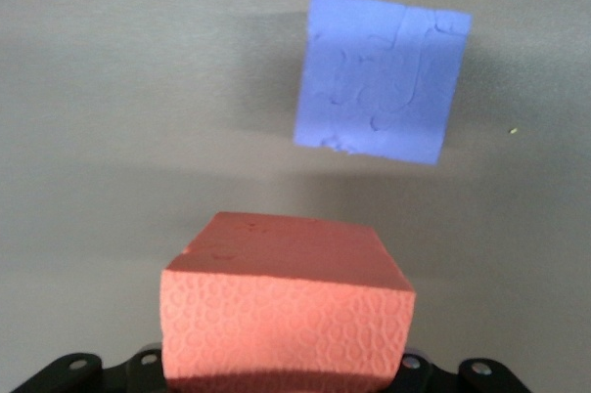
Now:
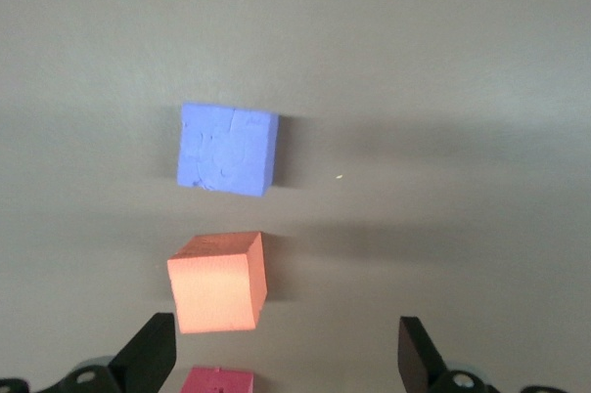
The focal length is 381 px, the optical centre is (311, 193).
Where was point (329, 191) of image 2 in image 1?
[494, 151]
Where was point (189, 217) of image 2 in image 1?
[280, 189]
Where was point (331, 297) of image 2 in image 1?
[474, 300]
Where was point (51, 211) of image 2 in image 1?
[78, 179]
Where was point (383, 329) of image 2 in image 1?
[539, 342]
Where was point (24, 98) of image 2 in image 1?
[24, 1]
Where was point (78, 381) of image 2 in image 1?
on the gripper
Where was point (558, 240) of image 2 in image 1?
out of view
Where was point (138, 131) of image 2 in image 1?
[206, 56]
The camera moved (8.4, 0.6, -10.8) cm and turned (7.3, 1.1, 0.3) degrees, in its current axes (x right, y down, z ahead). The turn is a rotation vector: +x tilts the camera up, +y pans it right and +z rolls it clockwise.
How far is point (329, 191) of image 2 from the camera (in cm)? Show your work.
Match in image 1: (494, 151)
Lens distortion: small
With the camera's turn undone = (494, 151) rotated by (-7.3, -1.1, -0.3) degrees = (484, 199)
Disparity in x = 484 - 329 = 155 px
Pixels from centre = 484 - 311 = 173 px
Depth = (focal length × move right - pixels from centre × move ahead) / disparity = (381 × 8.4 - 173 × (-10.8)) / 155 = (3200.4 - (-1868.4)) / 155 = 5068.8 / 155 = 32.7 cm
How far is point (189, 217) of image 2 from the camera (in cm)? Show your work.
Match in image 1: (280, 189)
Lens distortion: small
With the camera's turn undone = (280, 189) rotated by (-7.3, -1.1, -0.3) degrees = (272, 238)
Disparity in x = 272 - 189 = 83 px
Pixels from centre = 272 - 311 = -39 px
Depth = (focal length × move right - pixels from centre × move ahead) / disparity = (381 × 8.4 - (-39) × (-10.8)) / 83 = (3200.4 - 421.2) / 83 = 2779.2 / 83 = 33.5 cm
